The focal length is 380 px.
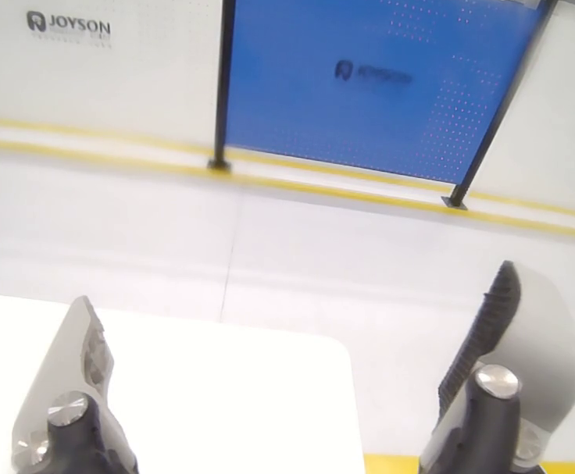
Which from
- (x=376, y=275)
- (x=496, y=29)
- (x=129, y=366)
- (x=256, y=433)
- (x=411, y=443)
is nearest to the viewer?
(x=256, y=433)

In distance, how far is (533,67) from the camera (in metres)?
1.934

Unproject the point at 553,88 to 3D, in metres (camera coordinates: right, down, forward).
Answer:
(1.400, -0.784, 1.985)

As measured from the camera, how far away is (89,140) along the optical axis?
2.153 m

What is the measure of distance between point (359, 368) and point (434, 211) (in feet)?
4.050

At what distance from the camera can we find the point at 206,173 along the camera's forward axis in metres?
2.097

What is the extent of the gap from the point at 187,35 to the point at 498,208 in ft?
6.558

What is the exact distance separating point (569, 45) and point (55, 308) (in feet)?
7.991

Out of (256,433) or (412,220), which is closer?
(256,433)

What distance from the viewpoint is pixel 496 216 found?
2.226 m

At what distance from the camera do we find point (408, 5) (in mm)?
1812

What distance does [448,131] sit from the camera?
6.981 ft

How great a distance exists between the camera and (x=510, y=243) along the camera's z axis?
6.684ft

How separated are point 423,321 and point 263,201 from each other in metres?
0.978

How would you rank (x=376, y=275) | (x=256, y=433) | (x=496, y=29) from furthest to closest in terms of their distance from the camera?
(x=496, y=29), (x=376, y=275), (x=256, y=433)

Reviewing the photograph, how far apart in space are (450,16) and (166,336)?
2.019 metres

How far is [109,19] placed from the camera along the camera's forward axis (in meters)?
1.869

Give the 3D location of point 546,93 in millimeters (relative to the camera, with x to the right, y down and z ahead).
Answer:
(1370, -763, 1999)

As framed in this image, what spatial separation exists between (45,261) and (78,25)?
119.4cm

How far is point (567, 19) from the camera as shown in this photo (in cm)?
180.9

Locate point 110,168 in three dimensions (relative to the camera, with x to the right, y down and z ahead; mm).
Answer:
(-913, -350, 1992)

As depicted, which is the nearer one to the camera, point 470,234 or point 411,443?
point 411,443
